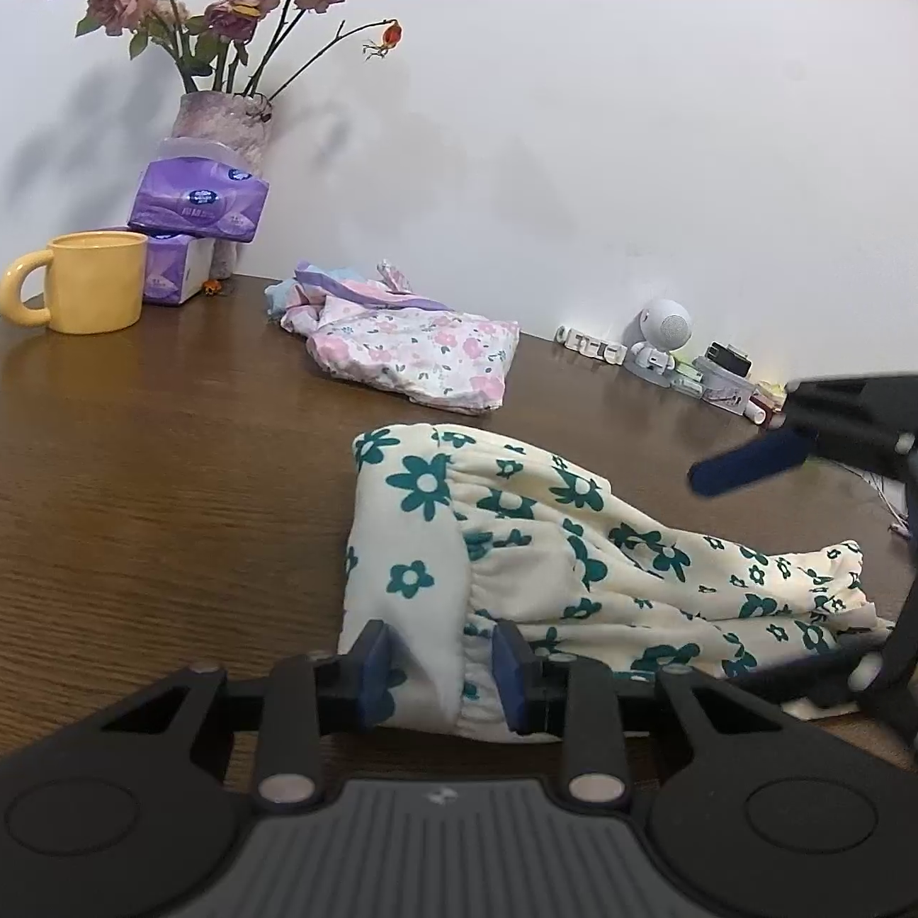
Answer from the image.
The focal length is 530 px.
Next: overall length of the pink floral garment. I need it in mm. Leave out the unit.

158

